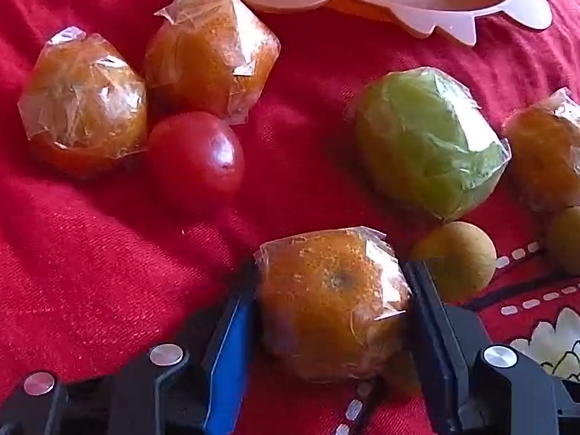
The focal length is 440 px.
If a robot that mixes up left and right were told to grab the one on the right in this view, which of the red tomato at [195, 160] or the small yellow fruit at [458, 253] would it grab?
The red tomato
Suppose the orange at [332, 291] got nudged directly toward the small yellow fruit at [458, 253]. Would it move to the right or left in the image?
Right
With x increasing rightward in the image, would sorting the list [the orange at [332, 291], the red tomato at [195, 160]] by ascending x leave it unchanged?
No
